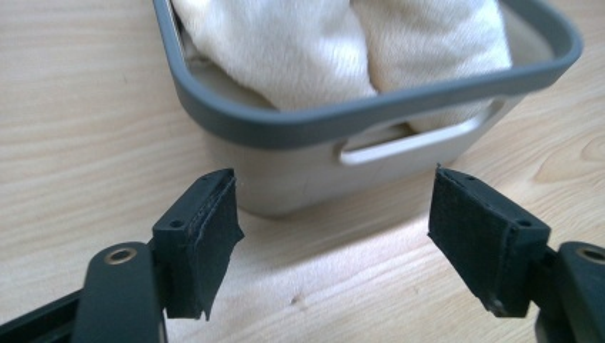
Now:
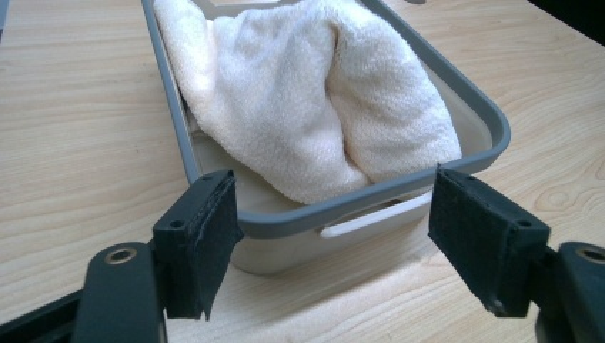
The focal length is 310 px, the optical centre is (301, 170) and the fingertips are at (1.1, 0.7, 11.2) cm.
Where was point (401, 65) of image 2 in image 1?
out of view
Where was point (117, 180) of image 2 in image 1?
[102, 111]
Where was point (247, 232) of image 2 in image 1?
[249, 141]
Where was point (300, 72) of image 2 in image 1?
out of view
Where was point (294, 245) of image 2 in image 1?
[306, 172]
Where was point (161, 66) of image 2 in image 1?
out of view
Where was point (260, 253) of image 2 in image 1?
[264, 181]
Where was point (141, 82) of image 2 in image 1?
[131, 7]
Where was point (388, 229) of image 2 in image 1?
[416, 169]
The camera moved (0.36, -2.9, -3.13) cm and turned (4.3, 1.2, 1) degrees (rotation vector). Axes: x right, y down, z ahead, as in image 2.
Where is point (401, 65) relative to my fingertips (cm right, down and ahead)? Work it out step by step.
Match in image 1: out of view, so can't triangulate
Depth ≈ 16.7 cm
Right of the camera = (x - centre x) · depth / focal length = (401 - 301) · 16.7 / 310 = 5.4 cm
Down from the camera = (y - centre y) · depth / focal length = (65 - 170) · 16.7 / 310 = -5.7 cm
Offset = (right, down, depth) - fingertips = (5.4, -5.7, 16.7) - (1.1, 0.7, 11.2) = (4.3, -6.4, 5.5) cm
Is that point where the fingertips would close? no
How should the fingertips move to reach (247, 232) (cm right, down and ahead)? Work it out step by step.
Match in image 1: (249, 141)
Lens distortion: small
Without the rotation = (249, 141) rotated by (-4.3, -1.2, -1) degrees = (242, 165)
Parallax in y = 165 - 232 = -67 px
Pixels from centre = 165 - 170 = -5 px
Depth = (focal length · move down - pixels from centre · move ahead) / parallax = (310 · (-2.9) - (-5) · (-3.13)) / (-67) = (-899 - 15.65) / (-67) = -914.65 / (-67) = 13.7 cm
Right of the camera = (x - centre x) · depth / focal length = (247 - 301) · 13.7 / 310 = -2.4 cm
Down from the camera = (y - centre y) · depth / focal length = (232 - 170) · 13.7 / 310 = 2.7 cm
Offset = (right, down, depth) - fingertips = (-2.4, 2.7, 13.7) - (1.1, 0.7, 11.2) = (-3.5, 2.0, 2.5) cm
Is that point where the fingertips would close? no
